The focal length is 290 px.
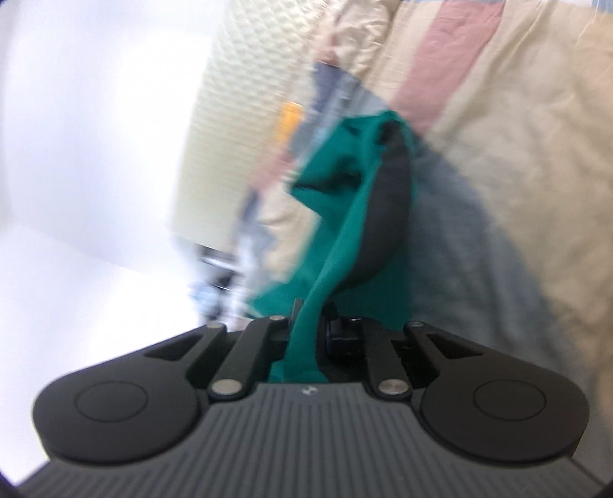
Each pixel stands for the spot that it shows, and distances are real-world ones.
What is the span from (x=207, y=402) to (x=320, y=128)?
72.0cm

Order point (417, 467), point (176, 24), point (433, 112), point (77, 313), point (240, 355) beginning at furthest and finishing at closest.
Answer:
point (77, 313), point (176, 24), point (433, 112), point (240, 355), point (417, 467)

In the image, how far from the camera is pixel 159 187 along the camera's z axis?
4.154 ft

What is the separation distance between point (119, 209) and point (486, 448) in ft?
5.615

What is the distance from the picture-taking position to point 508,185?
195mm

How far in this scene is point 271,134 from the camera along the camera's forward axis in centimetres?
108.0

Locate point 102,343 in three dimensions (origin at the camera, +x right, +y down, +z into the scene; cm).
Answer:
(-116.7, 56.1, 117.3)

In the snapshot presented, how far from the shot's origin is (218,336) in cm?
8.5

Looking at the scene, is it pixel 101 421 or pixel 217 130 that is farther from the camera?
pixel 217 130

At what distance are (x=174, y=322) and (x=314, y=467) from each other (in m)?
1.730

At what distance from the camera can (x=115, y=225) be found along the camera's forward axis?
4.481ft

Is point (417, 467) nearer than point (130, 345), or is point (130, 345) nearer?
point (417, 467)

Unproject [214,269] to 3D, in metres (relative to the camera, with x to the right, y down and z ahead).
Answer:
(-0.581, 0.164, 1.583)

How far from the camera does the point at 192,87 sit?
1008mm

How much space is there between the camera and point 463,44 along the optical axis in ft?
0.897

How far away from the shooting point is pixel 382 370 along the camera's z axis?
6.7 cm

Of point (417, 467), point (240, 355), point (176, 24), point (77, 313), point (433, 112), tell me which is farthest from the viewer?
point (77, 313)

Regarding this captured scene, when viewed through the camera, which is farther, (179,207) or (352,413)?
(179,207)

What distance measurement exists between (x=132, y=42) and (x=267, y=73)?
2.214ft

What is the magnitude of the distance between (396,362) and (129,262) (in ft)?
6.213

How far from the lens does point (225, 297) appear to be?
1.541m

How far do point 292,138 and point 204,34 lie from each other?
0.676m

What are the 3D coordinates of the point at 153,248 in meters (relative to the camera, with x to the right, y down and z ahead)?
(-0.944, 0.043, 1.484)
